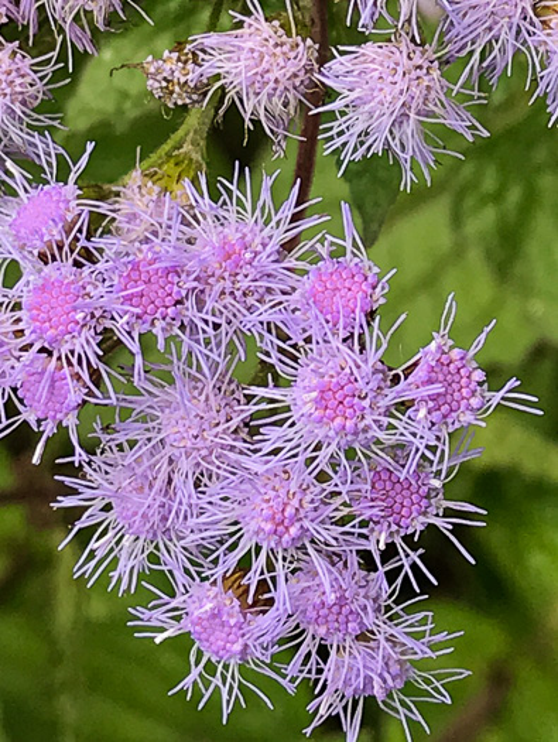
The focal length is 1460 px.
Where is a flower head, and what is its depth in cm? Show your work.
Position in the image: (242, 253)
Opposite edges: (239, 335), (246, 171)
Size in pixels = √((246 − 239)² + (335 − 171)²) = 164 px
Real size ≈ 1.1 cm
Distance = focal length × real size ÷ size in pixels = 1460 × 1.1 ÷ 164 = 9.8 cm
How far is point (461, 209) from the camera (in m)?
0.13
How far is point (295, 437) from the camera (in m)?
0.10
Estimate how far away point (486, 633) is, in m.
0.13
